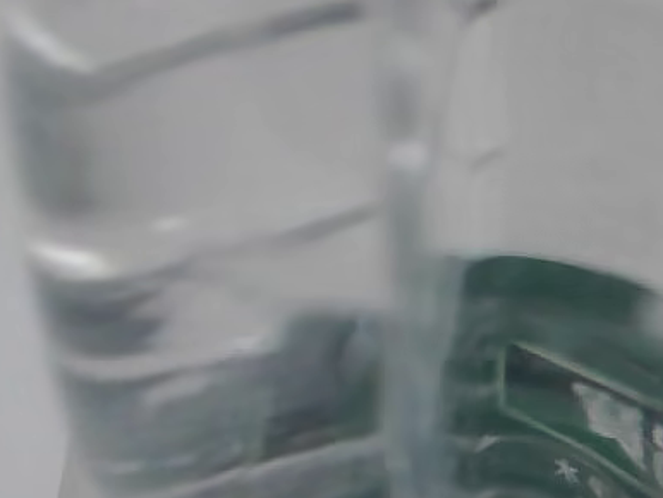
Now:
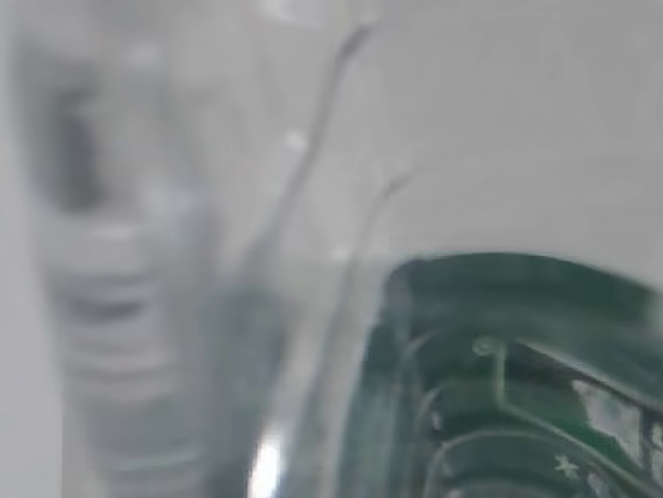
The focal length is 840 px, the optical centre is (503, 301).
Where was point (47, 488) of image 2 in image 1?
[50, 400]
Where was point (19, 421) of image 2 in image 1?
[36, 330]
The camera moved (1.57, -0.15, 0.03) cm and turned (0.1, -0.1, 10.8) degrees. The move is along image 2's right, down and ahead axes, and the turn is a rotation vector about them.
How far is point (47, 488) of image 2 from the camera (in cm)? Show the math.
Match in image 1: (50, 400)
Lens distortion: small
Without the rotation = (50, 400) rotated by (-0.1, 0.1, -10.8) degrees = (78, 484)
Disparity in x = 78 − 47 = 31 px
Pixels from centre = 78 − 503 = -425 px
Depth = (focal length × move right − pixels from centre × move ahead) / disparity = (840 × 1.57 − (-425) × 0.03) / 31 = (1318.8 − (-12.75)) / 31 = 1331.55 / 31 = 43.0 cm
